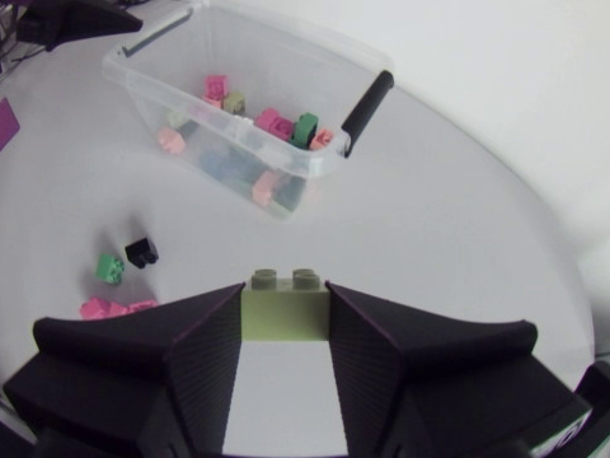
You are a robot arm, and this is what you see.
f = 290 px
Q1. camera-to-spot at <220, 384> minus camera-to-spot at <120, 421>?
1) 28 mm 2) 18 mm 3) 12 mm 4) 43 mm
A1. 4) 43 mm

Q2. Please compare the pale green brick @ <285, 305> and the spot at <440, 18> and say which is nearer to the camera.
1) the pale green brick @ <285, 305> 2) the spot at <440, 18>
A2. 1) the pale green brick @ <285, 305>

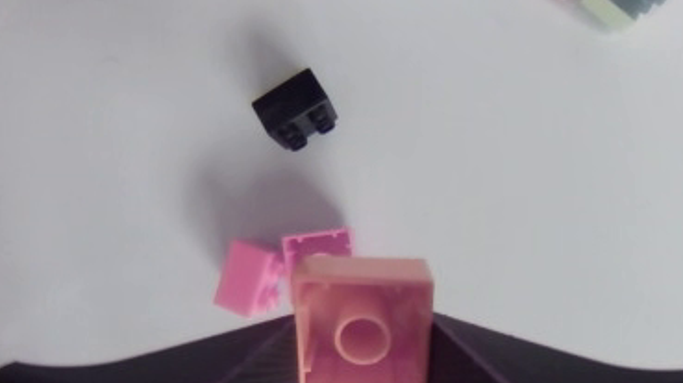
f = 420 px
Q3. camera-to-spot at <17, 337> minus camera-to-spot at <380, 378>?
1) 451 mm 2) 306 mm 3) 207 mm 4) 140 mm
A3. 4) 140 mm

Q4. Please compare the spot at <447, 206> and the orange square duplo brick @ <361, 330> and say which is nearer to the camera.
1) the spot at <447, 206> 2) the orange square duplo brick @ <361, 330>
A4. 2) the orange square duplo brick @ <361, 330>

